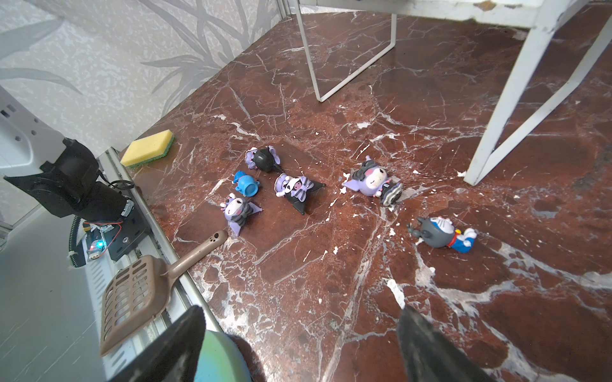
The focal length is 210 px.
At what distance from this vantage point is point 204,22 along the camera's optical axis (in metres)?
0.659

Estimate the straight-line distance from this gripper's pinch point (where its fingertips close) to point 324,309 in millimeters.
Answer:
151

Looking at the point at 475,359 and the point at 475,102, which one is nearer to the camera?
the point at 475,359

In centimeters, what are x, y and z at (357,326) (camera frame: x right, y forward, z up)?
(5.8, 21.1, -12.3)

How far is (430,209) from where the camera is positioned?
0.250m

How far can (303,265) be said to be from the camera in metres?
0.260

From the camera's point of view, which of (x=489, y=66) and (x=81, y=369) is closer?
(x=81, y=369)

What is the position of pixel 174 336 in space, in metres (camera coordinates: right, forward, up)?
(-0.043, 0.074, -0.047)

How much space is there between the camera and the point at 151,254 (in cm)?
34.8

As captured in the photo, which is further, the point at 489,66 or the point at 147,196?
the point at 147,196

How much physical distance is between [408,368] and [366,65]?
48.5cm

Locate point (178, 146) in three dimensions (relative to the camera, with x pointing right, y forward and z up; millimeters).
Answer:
(-279, 504, 101)

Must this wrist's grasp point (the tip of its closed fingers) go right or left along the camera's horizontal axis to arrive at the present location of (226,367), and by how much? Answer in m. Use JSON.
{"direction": "left", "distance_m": 0.064}

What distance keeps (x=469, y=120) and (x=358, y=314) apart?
0.287 m

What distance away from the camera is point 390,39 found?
1.476 ft

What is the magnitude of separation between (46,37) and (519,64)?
0.816 m

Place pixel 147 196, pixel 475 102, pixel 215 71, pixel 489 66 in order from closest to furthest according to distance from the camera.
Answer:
pixel 475 102 < pixel 489 66 < pixel 147 196 < pixel 215 71

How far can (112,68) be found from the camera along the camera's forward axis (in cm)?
56.4

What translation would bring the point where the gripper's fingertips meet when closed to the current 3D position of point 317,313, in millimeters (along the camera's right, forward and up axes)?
(22, 133, -69)

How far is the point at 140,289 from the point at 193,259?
7.0 cm

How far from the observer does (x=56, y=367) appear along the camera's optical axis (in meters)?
0.284

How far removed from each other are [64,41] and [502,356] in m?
0.891

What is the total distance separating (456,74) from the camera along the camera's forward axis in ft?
1.158

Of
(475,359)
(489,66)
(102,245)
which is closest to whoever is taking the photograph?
(475,359)

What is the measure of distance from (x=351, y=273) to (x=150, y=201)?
15.86 inches

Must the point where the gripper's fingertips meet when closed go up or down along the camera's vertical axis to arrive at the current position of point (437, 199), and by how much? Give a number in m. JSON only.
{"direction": "up", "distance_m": 0.043}

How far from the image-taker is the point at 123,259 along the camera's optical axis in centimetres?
35.5
